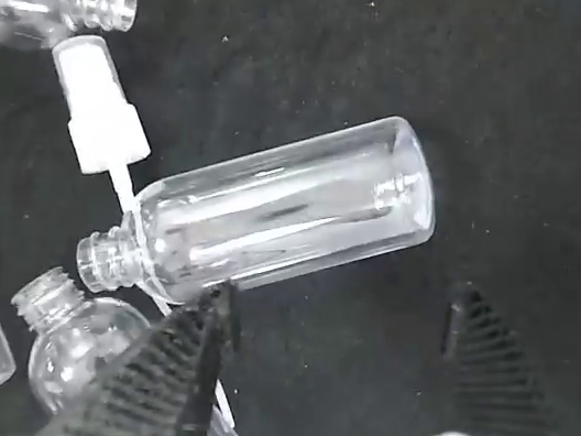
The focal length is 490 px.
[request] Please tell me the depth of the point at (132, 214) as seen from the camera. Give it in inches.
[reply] 6.2
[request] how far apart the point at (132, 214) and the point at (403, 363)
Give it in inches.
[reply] 4.4
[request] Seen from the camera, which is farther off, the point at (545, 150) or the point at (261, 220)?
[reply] point at (545, 150)
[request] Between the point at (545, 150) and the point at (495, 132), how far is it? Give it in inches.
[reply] 0.8
